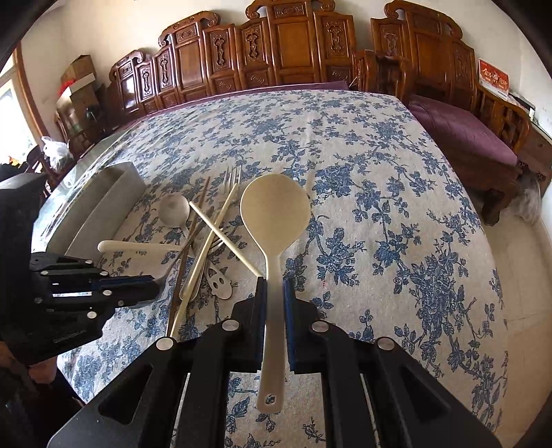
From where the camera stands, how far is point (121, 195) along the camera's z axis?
0.259 meters

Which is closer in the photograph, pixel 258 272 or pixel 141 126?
pixel 258 272

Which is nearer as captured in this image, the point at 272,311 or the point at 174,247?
the point at 272,311

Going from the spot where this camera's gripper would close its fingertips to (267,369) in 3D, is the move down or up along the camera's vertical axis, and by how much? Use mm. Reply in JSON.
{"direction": "down", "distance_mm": 27}

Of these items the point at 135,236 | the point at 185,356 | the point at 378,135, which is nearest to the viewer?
the point at 185,356

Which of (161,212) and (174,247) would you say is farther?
(161,212)

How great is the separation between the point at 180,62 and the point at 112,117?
0.983 meters

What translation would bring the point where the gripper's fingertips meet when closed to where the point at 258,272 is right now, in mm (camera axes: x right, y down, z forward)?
(-16, -2, 53)

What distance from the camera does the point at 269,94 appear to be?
54.4 cm

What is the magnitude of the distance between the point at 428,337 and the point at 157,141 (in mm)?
625

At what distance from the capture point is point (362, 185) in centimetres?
23.7

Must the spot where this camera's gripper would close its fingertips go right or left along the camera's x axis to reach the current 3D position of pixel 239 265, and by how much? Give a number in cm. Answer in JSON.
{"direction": "left", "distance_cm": 3.4}

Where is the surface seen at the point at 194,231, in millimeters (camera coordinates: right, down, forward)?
(-92, -2, 230)

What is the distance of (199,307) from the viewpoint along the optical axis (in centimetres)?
17.2

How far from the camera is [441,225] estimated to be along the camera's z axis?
18.3cm

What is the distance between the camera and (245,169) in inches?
11.46

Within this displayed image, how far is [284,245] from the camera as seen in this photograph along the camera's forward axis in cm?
15.2

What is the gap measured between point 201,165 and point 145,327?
0.844ft

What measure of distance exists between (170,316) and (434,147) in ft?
1.513

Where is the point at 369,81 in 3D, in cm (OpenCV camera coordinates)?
(30.7, -49.3, 51.0)

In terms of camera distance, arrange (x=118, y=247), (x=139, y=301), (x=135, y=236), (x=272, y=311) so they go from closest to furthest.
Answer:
(x=272, y=311), (x=139, y=301), (x=118, y=247), (x=135, y=236)

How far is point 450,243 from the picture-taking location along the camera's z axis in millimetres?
168

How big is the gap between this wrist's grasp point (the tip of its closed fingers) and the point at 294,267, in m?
0.056

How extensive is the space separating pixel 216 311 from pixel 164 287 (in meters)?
0.065

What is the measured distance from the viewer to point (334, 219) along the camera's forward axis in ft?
0.692

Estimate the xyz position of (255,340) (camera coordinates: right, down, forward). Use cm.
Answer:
(-0.7, 4.1, 7.4)

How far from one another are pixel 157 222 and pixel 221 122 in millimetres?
309
